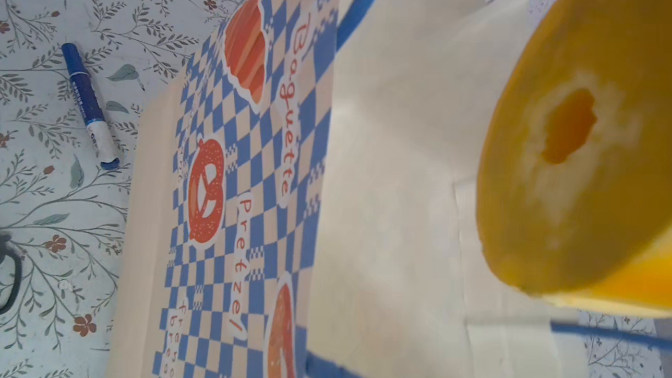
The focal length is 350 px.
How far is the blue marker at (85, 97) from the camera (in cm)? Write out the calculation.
Real size ≈ 13.3 cm
Edges: (65, 43), (113, 169)
Apparent size = √((113 - 65)² + (169 - 43)²) = 135 px
Depth = focal length · real size / apparent size = 350 · 13.3 / 135 = 34.5 cm
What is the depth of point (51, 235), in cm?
32.7
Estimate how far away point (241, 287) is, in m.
0.127
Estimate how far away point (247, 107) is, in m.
0.144
